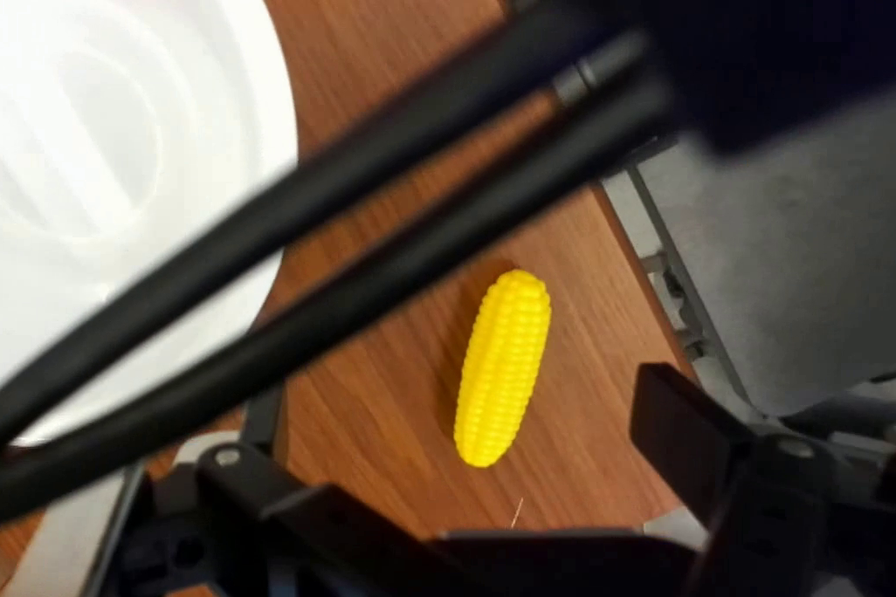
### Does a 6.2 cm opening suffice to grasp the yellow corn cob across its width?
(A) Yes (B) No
A

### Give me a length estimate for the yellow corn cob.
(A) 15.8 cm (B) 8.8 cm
B

